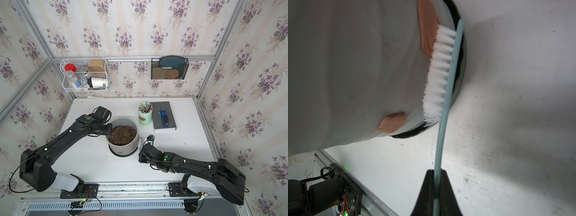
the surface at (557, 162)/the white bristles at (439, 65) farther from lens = The surface at (557, 162)
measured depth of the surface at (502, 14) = 0.138 meters
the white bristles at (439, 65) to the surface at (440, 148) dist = 0.054 meters
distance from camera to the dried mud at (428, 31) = 0.082 meters
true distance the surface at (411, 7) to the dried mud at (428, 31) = 0.016 meters
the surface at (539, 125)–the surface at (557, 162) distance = 0.032 meters
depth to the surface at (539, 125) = 0.115 meters
